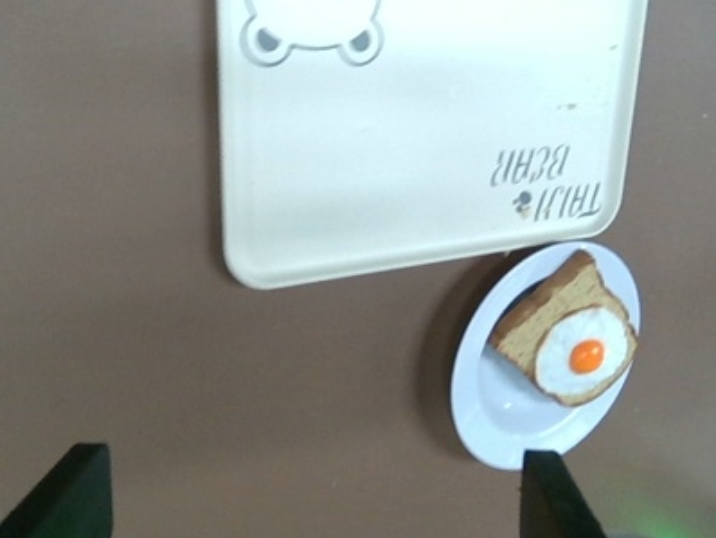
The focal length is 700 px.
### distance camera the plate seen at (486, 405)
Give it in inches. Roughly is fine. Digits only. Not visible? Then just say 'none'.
25

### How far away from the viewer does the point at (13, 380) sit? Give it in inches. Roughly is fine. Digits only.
18

